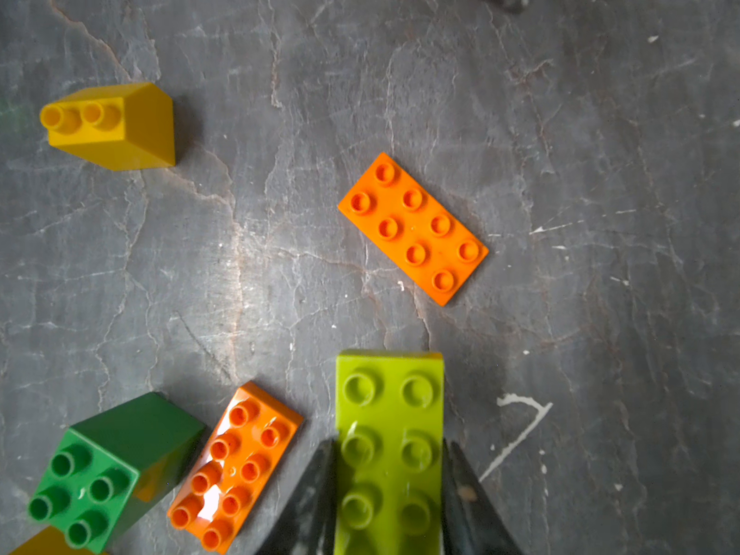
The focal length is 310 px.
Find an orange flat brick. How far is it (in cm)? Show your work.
Location: (413, 229)
Opposite edges: (359, 179), (466, 279)
Size in the image = √((466 − 359)² + (279 − 179)²) = 146 px
True size ≈ 6.3 cm
Depth = focal length × true size ÷ size in the image = 310 × 6.3 ÷ 146 = 13.4 cm
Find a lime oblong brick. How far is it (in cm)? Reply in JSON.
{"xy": [389, 398], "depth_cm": 8.6}
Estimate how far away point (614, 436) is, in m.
0.14
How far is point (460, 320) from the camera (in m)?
0.14
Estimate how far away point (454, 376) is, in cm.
14.4
